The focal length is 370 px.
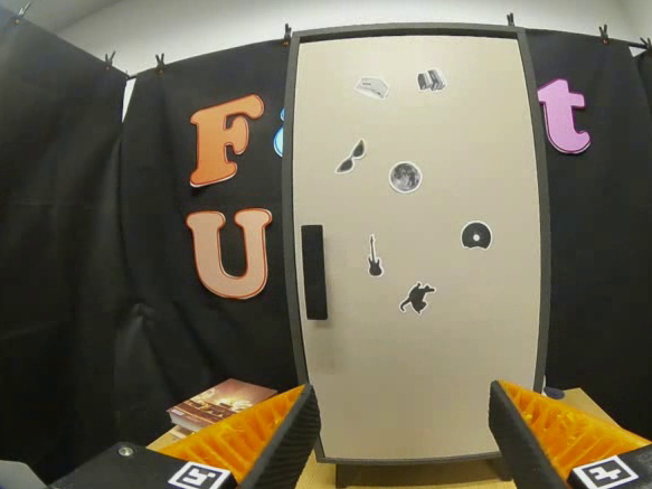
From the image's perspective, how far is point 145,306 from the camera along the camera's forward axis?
1101 millimetres

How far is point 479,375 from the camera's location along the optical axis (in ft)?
1.494

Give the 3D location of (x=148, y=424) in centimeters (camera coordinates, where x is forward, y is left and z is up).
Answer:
(97.7, 63.4, -66.9)

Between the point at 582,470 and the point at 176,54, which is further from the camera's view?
the point at 176,54

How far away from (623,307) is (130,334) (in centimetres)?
151.4

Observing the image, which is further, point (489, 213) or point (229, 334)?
point (229, 334)

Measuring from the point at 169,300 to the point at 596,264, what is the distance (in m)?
1.319

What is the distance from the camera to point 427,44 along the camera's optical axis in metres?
0.436

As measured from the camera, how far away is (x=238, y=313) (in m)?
1.084

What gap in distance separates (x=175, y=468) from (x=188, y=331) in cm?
117.8

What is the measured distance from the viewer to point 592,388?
81.8 centimetres

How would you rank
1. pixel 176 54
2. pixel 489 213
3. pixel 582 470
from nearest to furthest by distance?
pixel 582 470 → pixel 489 213 → pixel 176 54

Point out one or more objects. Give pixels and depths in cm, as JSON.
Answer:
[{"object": "shoe cabinet", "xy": [416, 245], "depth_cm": 45.6}, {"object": "dark upright handle", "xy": [314, 271], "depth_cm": 47.3}, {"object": "disc", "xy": [476, 236], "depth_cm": 43.6}, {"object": "guitar", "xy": [372, 259], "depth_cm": 47.1}, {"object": "book", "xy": [220, 403], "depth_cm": 78.0}]

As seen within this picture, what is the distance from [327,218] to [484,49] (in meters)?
0.359

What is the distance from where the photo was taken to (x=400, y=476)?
0.597 meters

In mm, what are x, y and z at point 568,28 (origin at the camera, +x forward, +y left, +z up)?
(1064, -986, 1103)

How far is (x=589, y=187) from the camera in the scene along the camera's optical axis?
82.4 cm

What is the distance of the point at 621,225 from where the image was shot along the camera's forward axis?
0.794 m
